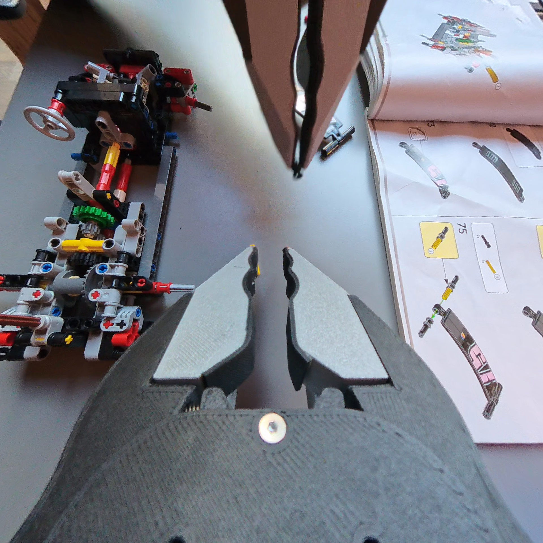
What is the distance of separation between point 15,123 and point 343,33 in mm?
277

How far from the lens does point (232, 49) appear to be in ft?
0.801

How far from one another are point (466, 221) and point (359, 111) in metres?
0.142

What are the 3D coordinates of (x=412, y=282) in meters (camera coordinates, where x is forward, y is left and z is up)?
(0.166, -0.103, -0.008)

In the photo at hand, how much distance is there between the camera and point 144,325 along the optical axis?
5.76 inches

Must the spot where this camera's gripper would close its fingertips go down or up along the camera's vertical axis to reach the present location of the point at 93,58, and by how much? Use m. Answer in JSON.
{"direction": "up", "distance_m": 0.202}

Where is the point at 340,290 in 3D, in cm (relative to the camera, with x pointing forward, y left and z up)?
(9.8, -3.0, -0.8)

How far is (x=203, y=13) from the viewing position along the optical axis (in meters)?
0.261

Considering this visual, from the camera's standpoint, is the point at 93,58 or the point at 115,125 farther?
the point at 93,58

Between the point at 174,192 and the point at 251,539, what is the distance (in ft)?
0.657

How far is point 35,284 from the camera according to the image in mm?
135

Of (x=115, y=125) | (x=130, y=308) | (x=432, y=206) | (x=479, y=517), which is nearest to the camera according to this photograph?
(x=479, y=517)

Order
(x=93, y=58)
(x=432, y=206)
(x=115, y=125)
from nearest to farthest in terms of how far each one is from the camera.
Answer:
(x=115, y=125)
(x=432, y=206)
(x=93, y=58)

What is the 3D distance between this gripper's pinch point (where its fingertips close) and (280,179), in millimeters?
78

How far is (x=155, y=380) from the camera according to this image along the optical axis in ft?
0.207

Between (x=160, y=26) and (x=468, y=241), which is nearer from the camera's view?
(x=468, y=241)

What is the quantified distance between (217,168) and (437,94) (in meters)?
0.195

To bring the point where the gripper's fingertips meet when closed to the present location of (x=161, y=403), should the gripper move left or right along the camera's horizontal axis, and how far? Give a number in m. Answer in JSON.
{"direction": "left", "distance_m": 0.027}

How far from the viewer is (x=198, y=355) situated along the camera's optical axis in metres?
0.070

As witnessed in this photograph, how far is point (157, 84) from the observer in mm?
187

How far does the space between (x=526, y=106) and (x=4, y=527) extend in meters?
0.456

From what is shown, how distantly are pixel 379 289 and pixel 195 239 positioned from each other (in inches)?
5.62

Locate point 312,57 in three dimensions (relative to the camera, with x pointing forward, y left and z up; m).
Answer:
(0.127, -0.023, 0.119)

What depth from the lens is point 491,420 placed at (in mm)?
140

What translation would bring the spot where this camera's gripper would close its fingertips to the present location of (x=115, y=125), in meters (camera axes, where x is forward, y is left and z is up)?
(0.013, 0.113, 0.092)

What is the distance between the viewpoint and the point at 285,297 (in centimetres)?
16.3

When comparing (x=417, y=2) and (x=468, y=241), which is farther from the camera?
(x=417, y=2)
